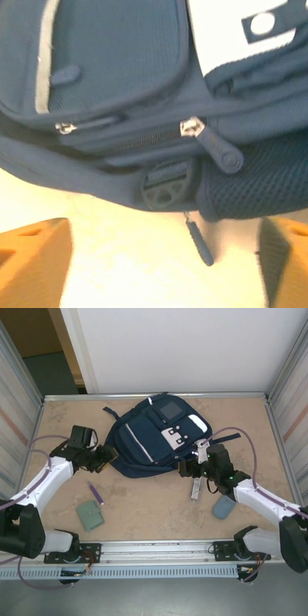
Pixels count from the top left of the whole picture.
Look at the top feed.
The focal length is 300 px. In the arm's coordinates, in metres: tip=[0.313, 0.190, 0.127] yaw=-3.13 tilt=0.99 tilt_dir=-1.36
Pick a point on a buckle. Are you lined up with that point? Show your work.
Buckle: pixel (168, 185)
Going straight down, the gripper lands at: (219, 258)
Offset right in the image ≈ -0.016 m
Offset up in the image ≈ 0.031 m
Image right, in the arm's axes = (cos(yaw), sin(yaw)) = (cos(-3.13), sin(-3.13)) = (-1.000, -0.012)
Image up, in the arm's axes = (-sin(yaw), cos(yaw)) = (0.012, -1.000)
Move = offset right · image right + offset up · image up = -0.016 · (-1.000, -0.012) + 0.031 · (0.012, -1.000) = (0.016, -0.031) m
Target = tip + move = (0.313, 0.190) + (0.016, -0.031) = (0.329, 0.159) m
Length of the move = √(0.016² + (-0.031)²) = 0.035 m
Lined up (within 0.02 m)? 0.035 ≥ 0.02, so no
